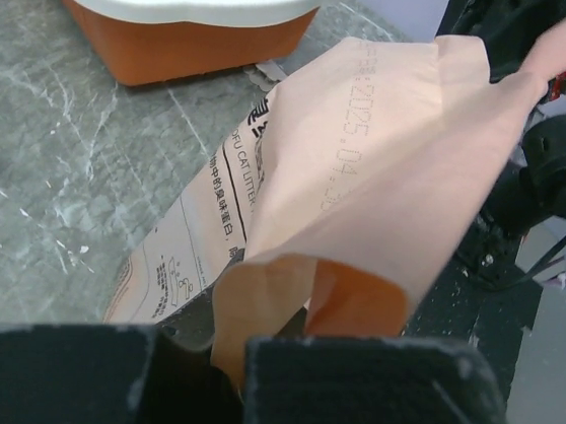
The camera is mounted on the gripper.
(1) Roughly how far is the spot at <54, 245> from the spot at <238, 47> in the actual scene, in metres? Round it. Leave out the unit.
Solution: 0.26
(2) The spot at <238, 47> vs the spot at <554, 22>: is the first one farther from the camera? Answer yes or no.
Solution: yes
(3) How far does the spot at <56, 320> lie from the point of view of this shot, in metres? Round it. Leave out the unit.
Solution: 0.28
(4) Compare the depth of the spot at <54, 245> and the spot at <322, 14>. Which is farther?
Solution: spot at <322, 14>
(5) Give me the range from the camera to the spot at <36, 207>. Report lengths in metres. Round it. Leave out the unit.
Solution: 0.31
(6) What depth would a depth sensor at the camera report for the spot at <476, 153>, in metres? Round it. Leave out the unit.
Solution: 0.09
